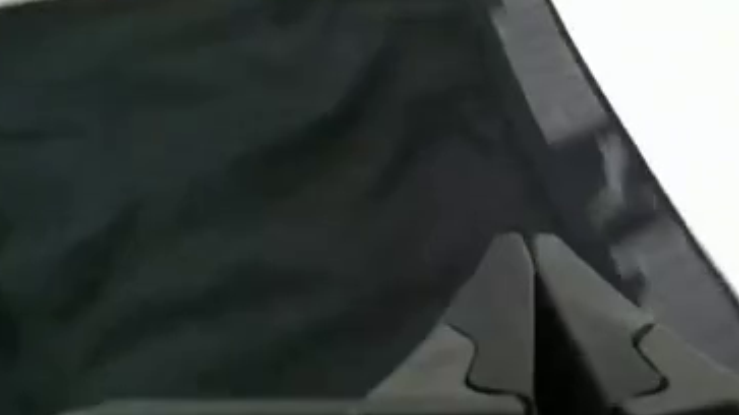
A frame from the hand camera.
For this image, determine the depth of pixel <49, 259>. That's 27.7 cm.
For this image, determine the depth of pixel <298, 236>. That's 26.1 cm.
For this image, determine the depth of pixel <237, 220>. That's 26.9 cm.
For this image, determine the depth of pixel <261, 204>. That's 27.0 cm.
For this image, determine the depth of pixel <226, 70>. That's 29.9 cm.
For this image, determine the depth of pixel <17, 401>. That's 25.6 cm.
